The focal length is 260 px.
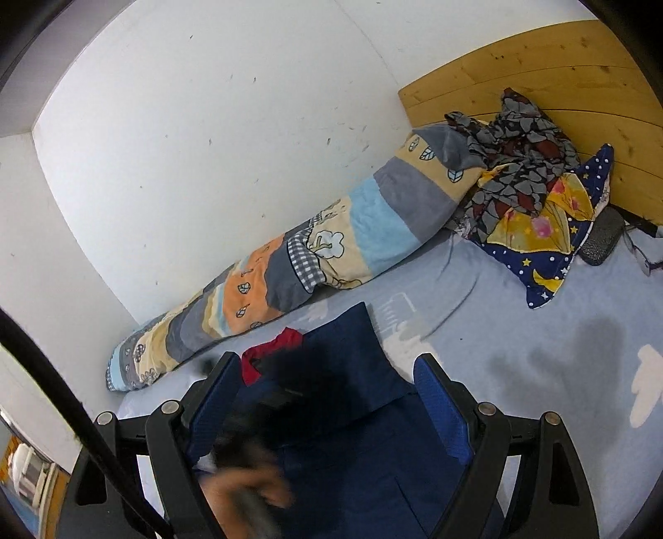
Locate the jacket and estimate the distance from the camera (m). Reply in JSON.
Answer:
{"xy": [352, 456], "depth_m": 0.276}

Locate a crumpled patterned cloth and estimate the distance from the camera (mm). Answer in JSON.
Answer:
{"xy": [514, 166], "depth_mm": 356}

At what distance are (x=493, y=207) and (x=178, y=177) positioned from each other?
1.188 meters

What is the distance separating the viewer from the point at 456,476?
0.585 ft

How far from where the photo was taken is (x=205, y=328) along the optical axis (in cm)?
72.0

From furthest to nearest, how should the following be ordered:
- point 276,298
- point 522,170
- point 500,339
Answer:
point 276,298
point 522,170
point 500,339

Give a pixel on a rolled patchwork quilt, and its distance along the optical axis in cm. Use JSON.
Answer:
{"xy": [311, 257], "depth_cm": 62.1}

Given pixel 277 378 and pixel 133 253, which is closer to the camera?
pixel 277 378

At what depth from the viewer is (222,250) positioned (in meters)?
1.146

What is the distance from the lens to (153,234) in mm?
1053

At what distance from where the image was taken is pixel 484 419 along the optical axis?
0.062 metres

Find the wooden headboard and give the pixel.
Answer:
(560, 71)

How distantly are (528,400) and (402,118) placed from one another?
3.828 feet

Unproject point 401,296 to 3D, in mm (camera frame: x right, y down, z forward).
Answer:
(147, 21, 493)

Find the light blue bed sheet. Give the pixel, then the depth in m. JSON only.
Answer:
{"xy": [518, 332], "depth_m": 0.281}

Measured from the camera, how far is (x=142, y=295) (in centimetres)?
119.6

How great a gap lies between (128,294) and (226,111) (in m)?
1.142

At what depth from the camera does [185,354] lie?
2.497 feet

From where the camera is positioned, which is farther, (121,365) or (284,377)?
(121,365)

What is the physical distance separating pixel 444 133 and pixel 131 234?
1405 mm

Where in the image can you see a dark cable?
(62, 398)

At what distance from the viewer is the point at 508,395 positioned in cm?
22.7

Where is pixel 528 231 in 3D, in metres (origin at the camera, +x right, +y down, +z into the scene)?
(0.324, -0.086, 0.310)
